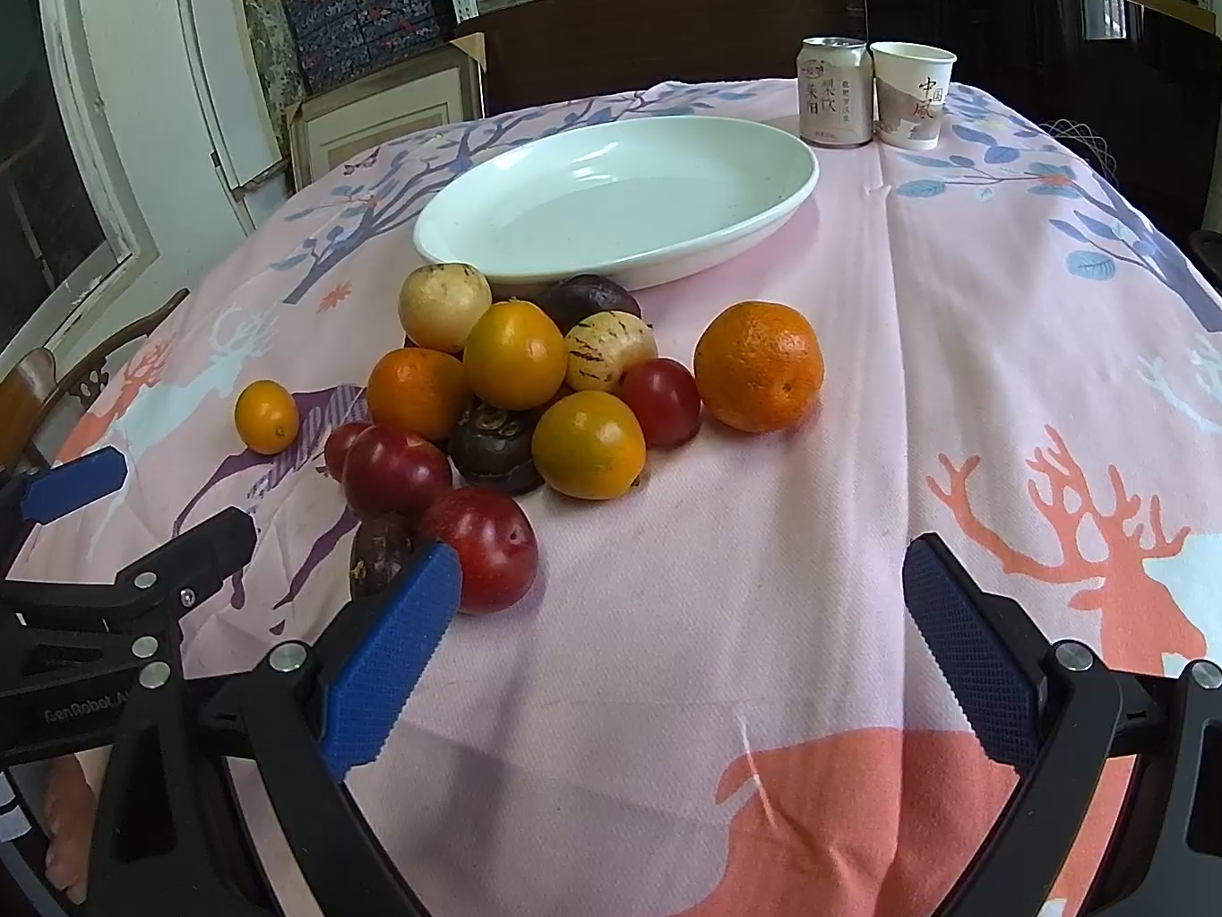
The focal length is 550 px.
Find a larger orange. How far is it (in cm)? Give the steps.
Position in the image: (759, 367)
Endpoints: (758, 301), (758, 434)
Size in pixels = 434 − 301 = 133 px
True size ≈ 4.6 cm
Distance = focal length × true size / size in pixels = 550 × 4.6 / 133 = 19.0 cm
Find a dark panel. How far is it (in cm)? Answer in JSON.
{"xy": [1039, 35], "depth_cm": 79.3}
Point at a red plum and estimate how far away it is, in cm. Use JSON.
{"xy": [484, 546], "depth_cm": 14.5}
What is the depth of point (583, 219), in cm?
34.5
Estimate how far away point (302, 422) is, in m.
0.241
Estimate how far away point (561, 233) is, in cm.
33.3
